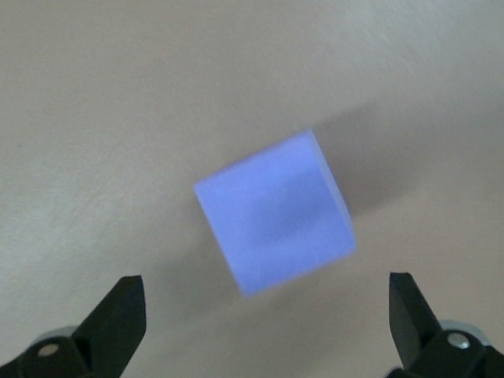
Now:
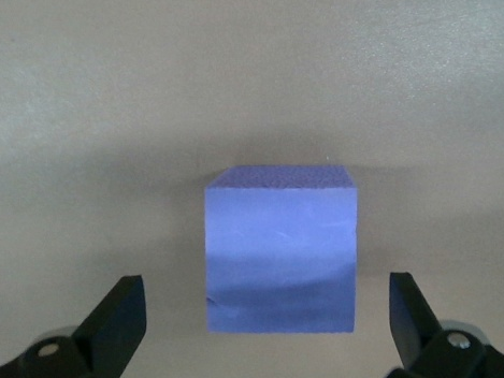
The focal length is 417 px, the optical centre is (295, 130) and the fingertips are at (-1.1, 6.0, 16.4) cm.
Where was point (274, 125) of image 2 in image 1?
[241, 119]
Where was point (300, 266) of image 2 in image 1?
[291, 214]
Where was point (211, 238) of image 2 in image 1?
[213, 222]
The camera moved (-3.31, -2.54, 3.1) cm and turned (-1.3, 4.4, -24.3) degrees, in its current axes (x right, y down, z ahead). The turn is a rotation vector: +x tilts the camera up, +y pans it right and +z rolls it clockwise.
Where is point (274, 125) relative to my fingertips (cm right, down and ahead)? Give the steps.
Match in image 1: (241, 119)
Lens distortion: small
Without the rotation = (241, 119) rotated by (1.3, -4.4, 24.3) degrees = (220, 81)
Shift in x = 220 - 274 = -54 px
Pixels from centre = 220 - 295 = -75 px
Depth = (focal length × move right - pixels from centre × move ahead) / shift = (417 × (-3.31) - (-75) × 3.1) / (-54) = (-1380.27 - (-232.5)) / (-54) = -1147.77 / (-54) = 21.3 cm
Right of the camera = (x - centre x) × depth / focal length = (274 - 295) × 21.3 / 417 = -1.1 cm
Down from the camera = (y - centre y) × depth / focal length = (125 - 130) × 21.3 / 417 = -0.3 cm
Offset = (right, down, depth) - fingertips = (-1.1, -0.3, 21.3) - (-1.1, 6.0, 16.4) = (0.0, -6.3, 4.9) cm
Would closing now pinch that exact spot? no
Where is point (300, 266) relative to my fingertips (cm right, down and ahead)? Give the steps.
Match in image 1: (291, 214)
Lens distortion: small
Without the rotation = (291, 214) rotated by (1.3, -4.4, 24.3) degrees = (228, 189)
Shift in y = 189 - 266 = -77 px
Pixels from centre = 189 - 130 = 59 px
Depth = (focal length × move down - pixels from centre × move ahead) / shift = (417 × (-2.54) - 59 × 3.1) / (-77) = (-1059.18 - 182.9) / (-77) = -1242.08 / (-77) = 16.1 cm
Right of the camera = (x - centre x) × depth / focal length = (300 - 295) × 16.1 / 417 = 0.2 cm
Down from the camera = (y - centre y) × depth / focal length = (266 - 130) × 16.1 / 417 = 5.3 cm
Offset = (right, down, depth) - fingertips = (0.2, 5.3, 16.1) - (-1.1, 6.0, 16.4) = (1.3, -0.7, -0.3) cm
Would closing now pinch that exact spot? yes
